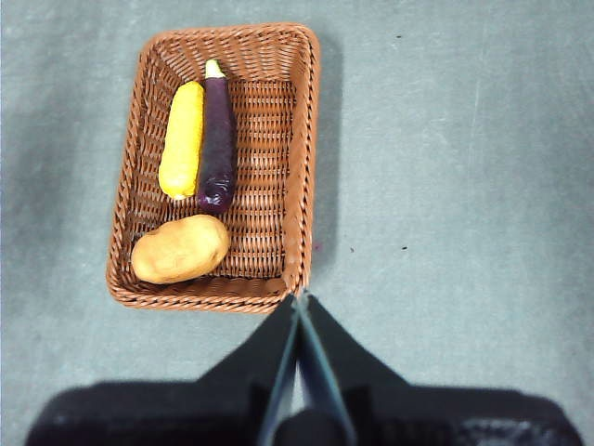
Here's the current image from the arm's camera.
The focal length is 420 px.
(1) More than 8.8 centimetres wide: is that true of the orange-brown potato @ <181, 247>?
Solution: nope
(2) Tell me the width of the yellow corn cob @ <183, 138> in the real world. A rough figure will do.
Solution: I'd estimate 4 centimetres.
(3) Quick check: how far is the yellow corn cob @ <183, 138> from the orange-brown potato @ <181, 247>? A rough figure will do.
Solution: Straight line: 12 centimetres.
(4) Measured side to side, is the purple eggplant @ <218, 139> larger than 1 centimetre?
Solution: yep
(5) Report the depth value at the basket @ <302, 158>. A rough figure will do.
Solution: It's 40 centimetres away.
